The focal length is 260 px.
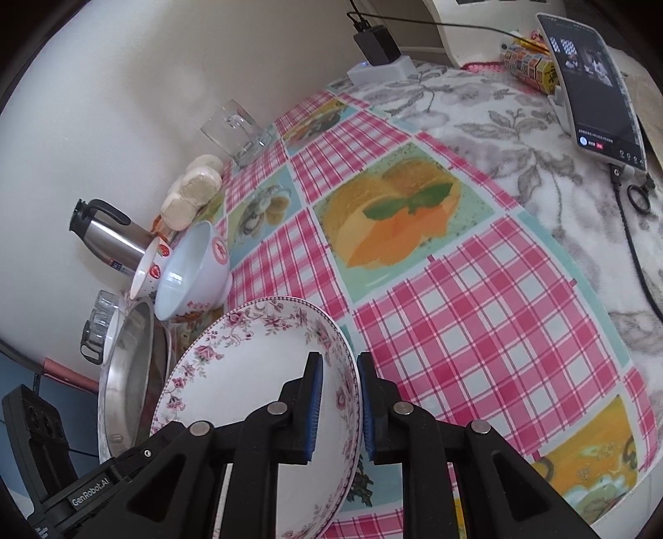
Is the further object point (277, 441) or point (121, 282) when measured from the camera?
point (121, 282)

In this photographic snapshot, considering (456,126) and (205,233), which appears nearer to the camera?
(456,126)

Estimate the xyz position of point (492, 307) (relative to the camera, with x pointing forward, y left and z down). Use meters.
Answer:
(0.117, -0.083, 0.008)

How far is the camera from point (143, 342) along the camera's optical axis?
0.287m

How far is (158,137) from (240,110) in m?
0.273

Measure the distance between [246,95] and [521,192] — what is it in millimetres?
570

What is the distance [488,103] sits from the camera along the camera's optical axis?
6.75 inches

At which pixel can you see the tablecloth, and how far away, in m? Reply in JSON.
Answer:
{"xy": [476, 331], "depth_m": 0.117}

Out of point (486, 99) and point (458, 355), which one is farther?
point (486, 99)

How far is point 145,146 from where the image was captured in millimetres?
407

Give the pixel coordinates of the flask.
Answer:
(110,236)

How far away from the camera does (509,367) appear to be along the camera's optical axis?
0.331 ft

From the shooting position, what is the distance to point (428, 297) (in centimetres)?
14.0

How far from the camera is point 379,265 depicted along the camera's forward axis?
0.166 m

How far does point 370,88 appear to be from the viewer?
0.988 feet

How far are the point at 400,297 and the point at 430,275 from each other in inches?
0.90

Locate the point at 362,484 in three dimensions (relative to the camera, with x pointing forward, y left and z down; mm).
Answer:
(113, -15, 108)

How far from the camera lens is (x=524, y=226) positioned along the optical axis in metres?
0.120

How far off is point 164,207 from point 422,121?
1.523ft
